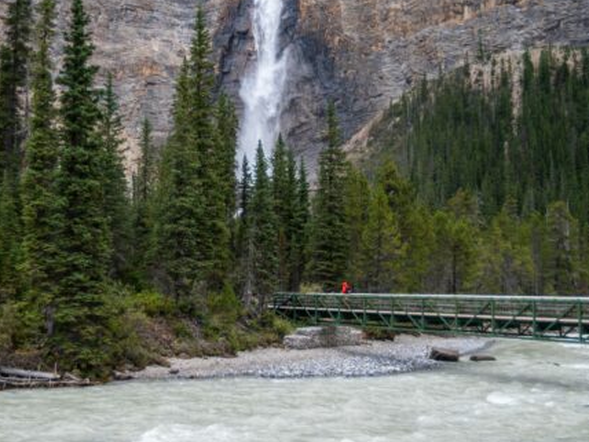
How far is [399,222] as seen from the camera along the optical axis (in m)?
58.7

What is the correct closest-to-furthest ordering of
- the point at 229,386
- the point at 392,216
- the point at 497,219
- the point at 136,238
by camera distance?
the point at 229,386, the point at 136,238, the point at 392,216, the point at 497,219

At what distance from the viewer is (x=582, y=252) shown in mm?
78708

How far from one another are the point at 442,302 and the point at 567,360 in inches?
251

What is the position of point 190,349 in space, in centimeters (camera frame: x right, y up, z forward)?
(-469, -575, 2917)

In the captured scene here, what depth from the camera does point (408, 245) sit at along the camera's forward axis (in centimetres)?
5651

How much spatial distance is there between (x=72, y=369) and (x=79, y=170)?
714cm

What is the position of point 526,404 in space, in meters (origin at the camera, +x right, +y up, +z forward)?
(6.95, -5.50, 20.16)

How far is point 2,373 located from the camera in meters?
20.8

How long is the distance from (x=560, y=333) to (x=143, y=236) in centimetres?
2580

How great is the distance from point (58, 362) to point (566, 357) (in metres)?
24.7

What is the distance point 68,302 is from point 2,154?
48.0 ft

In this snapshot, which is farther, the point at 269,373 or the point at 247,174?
the point at 247,174

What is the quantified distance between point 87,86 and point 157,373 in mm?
11286

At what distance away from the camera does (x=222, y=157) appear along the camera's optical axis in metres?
42.2

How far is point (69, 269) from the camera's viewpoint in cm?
2278

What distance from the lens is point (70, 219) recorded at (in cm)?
2315

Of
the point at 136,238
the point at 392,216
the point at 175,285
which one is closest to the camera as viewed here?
the point at 175,285

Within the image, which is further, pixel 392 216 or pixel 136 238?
pixel 392 216

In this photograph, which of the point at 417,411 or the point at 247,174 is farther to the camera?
the point at 247,174

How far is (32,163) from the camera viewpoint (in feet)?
79.5

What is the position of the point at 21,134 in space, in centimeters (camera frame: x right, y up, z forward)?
(-1528, 484, 3544)

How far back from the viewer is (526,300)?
2726 cm
